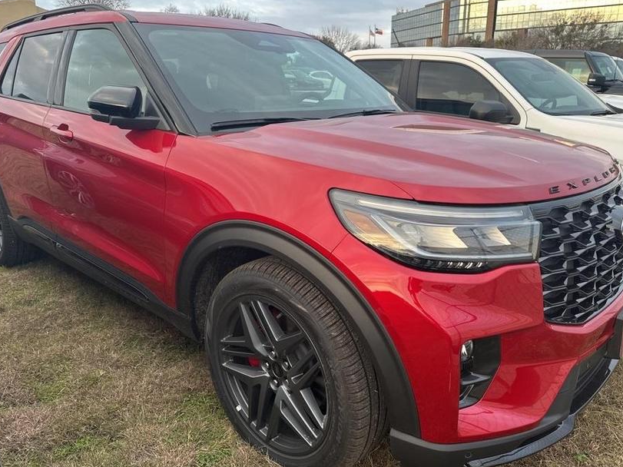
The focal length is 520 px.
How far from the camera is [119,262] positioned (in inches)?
101

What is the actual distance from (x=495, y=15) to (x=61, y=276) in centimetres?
8210

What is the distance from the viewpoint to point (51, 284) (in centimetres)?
371

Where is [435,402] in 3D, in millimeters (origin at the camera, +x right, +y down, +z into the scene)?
(360, 494, 1519)

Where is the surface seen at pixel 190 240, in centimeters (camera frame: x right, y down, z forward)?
(-48, 3, 206)

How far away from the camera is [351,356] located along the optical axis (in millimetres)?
1620

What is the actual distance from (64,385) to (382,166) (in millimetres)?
1925

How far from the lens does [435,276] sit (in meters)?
1.48

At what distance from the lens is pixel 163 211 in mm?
2168

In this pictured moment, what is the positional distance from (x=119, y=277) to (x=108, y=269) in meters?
0.10

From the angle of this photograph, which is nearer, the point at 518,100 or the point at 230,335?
the point at 230,335

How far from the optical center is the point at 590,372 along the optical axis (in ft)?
6.02

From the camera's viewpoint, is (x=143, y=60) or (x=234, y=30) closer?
(x=143, y=60)

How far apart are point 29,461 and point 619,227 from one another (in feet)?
7.87

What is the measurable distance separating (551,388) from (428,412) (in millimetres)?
405

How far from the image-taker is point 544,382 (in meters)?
1.60

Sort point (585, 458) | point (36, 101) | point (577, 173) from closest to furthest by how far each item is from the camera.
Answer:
point (577, 173) < point (585, 458) < point (36, 101)

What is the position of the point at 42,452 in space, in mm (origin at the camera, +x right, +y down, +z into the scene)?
(-1082, 882, 2092)

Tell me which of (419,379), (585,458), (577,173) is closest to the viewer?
(419,379)

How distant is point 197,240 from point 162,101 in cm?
66

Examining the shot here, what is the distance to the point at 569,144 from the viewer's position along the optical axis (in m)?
2.20

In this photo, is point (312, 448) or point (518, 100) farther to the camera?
point (518, 100)

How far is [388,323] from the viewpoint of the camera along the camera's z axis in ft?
4.93
